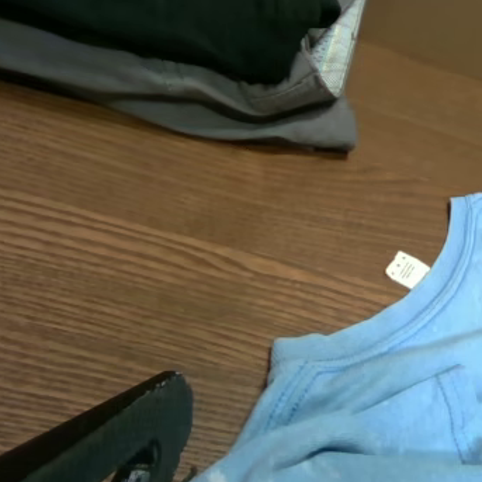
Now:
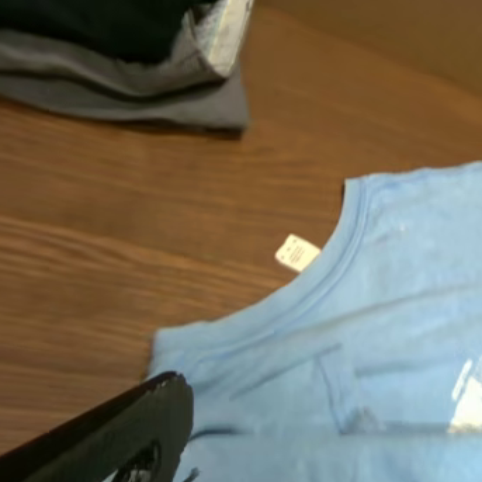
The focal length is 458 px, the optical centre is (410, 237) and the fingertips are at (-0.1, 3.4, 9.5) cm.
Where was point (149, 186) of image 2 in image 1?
[265, 200]
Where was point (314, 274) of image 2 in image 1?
[426, 291]
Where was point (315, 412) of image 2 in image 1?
[437, 437]
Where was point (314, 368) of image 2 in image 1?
[434, 389]
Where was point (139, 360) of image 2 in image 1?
[257, 368]
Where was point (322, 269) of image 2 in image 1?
[433, 286]
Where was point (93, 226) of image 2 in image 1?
[216, 237]
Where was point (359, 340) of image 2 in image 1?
[477, 362]
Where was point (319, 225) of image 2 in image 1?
[427, 242]
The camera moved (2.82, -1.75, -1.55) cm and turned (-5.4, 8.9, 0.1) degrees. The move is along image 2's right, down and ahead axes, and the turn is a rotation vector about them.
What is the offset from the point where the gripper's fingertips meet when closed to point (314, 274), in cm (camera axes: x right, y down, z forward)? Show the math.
In image 1: (426, 291)
Lens distortion: small
Corrected for the turn = (426, 291) rotated by (5.4, -8.9, -0.1) degrees = (355, 248)
Parallax in x = 355 - 314 = 41 px
Pixels from centre = 355 - 410 = -55 px
Depth = (focal length · move right - pixels from centre · move ahead) / parallax = (458 · 2.82 - (-55) · (-1.55)) / 41 = (1291.56 - 85.25) / 41 = 1206.31 / 41 = 29.4 cm
Right of the camera = (x - centre x) · depth / focal length = (314 - 410) · 29.4 / 458 = -6.2 cm
Down from the camera = (y - centre y) · depth / focal length = (274 - 237) · 29.4 / 458 = 2.4 cm
From the fingertips = (right, down, depth) - fingertips = (-6.2, 2.4, 29.4) - (-0.1, 3.4, 9.5) = (-6.1, -1.0, 19.9) cm
Between the fingers? no
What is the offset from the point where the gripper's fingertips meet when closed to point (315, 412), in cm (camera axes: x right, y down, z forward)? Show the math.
In image 1: (437, 437)
Lens distortion: small
Corrected for the turn = (437, 437) rotated by (5.4, -8.9, -0.1) degrees = (366, 388)
Parallax in x = 366 - 315 = 51 px
Pixels from centre = 366 - 410 = -44 px
Depth = (focal length · move right - pixels from centre · move ahead) / parallax = (458 · 2.82 - (-44) · (-1.55)) / 51 = (1291.56 - 68.2) / 51 = 1223.36 / 51 = 24.0 cm
Right of the camera = (x - centre x) · depth / focal length = (315 - 410) · 24.0 / 458 = -5.0 cm
Down from the camera = (y - centre y) · depth / focal length = (412 - 237) · 24.0 / 458 = 9.2 cm
From the fingertips = (right, down, depth) - fingertips = (-5.0, 9.2, 24.0) - (-0.1, 3.4, 9.5) = (-4.9, 5.8, 14.5) cm
Between the fingers? no
